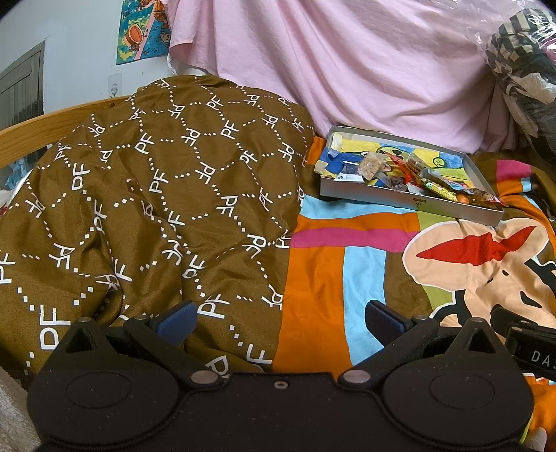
Query: Looking at this photo, what's the depth of the point at (333, 40)? (Unit: meters)
Result: 0.481
Query: Looking at this photo, what's the depth of the brown patterned blanket at (156, 195)? (Unit: meters)
Result: 0.317
Query: Looking at this photo, what's the depth of the point at (452, 175)? (Unit: meters)
Result: 0.487
Query: Looking at this photo, what's the depth of the point at (230, 256)? (Unit: meters)
Result: 0.284
Query: Looking at this photo, what's the depth of the point at (199, 271)? (Unit: meters)
Result: 0.274
